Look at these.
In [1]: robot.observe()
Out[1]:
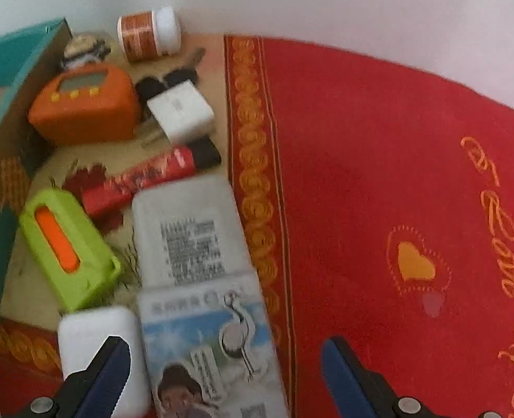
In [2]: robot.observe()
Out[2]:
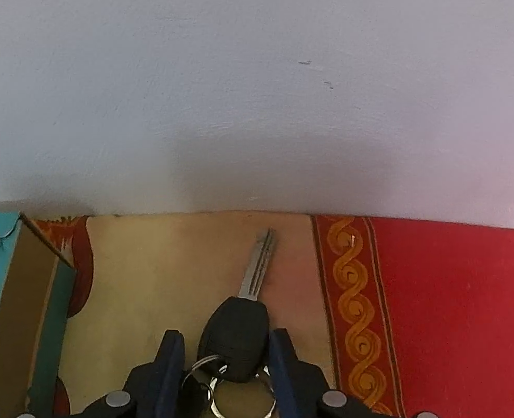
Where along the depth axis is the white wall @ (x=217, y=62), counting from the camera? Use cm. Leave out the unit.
8.6
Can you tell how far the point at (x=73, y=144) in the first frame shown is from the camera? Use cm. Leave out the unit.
18.4
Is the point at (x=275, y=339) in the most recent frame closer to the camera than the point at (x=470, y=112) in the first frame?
yep
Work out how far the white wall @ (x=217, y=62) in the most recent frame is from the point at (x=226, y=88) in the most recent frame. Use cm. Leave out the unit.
1.0
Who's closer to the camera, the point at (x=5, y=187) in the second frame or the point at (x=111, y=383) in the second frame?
point at (x=111, y=383) in the second frame
